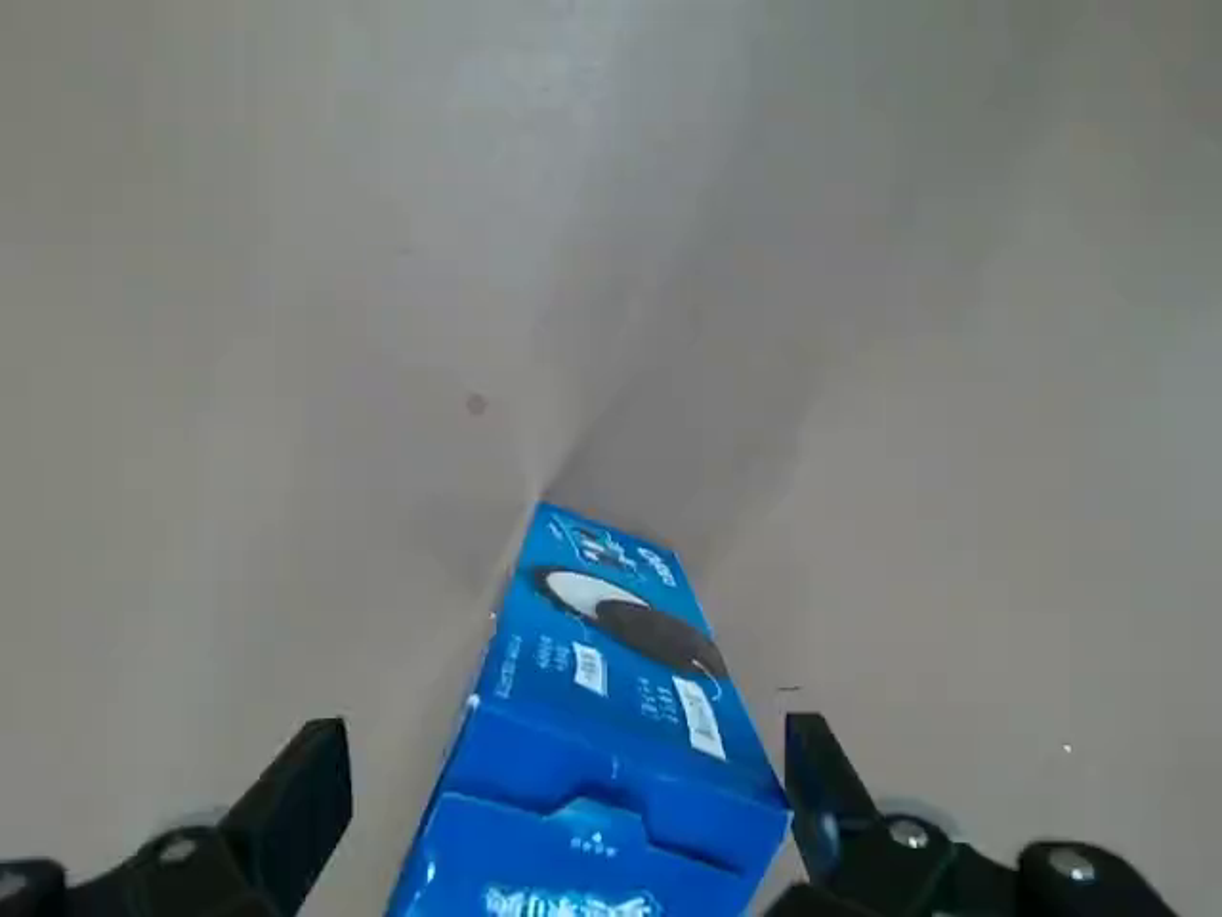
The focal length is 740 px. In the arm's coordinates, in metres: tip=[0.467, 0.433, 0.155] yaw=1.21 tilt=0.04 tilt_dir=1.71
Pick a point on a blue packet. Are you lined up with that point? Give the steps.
Blue packet: pixel (604, 707)
Spot straight below the gripper: (573, 720)
Error right in the picture: about 0.006 m
Error up in the picture: about 0.010 m
Picture right, in the arm's axes = (cos(yaw), sin(yaw)) = (cos(1.21), sin(1.21)) = (0.353, 0.936)
Picture up, in the arm's axes = (-sin(yaw), cos(yaw)) = (-0.936, 0.353)
Move = error right * picture right + error up * picture up = 0.006 * (0.353, 0.936) + 0.010 * (-0.936, 0.353) = (-0.007, 0.009) m
New position = tip + move = (0.467, 0.433) + (-0.007, 0.009) = (0.460, 0.442) m
Distance to move = sqrt((-0.007)^2 + 0.009^2) = 0.011 m
Lined up (within 0.02 m)? 0.011 < 0.02, so yes
